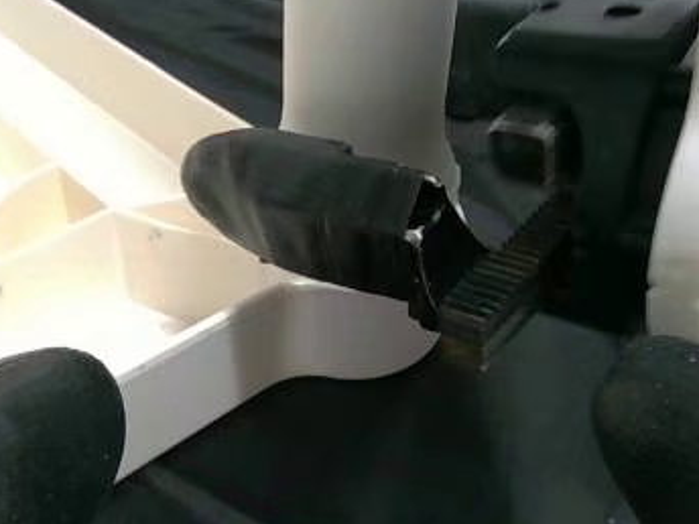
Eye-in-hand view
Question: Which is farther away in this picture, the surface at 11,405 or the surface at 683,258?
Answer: The surface at 683,258, it's more distant.

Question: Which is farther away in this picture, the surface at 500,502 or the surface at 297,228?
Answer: The surface at 500,502, it's more distant.

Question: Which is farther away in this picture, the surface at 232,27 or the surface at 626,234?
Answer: The surface at 232,27, it's more distant.

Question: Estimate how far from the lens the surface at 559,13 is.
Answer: The surface at 559,13 sits about 0.130 meters away.

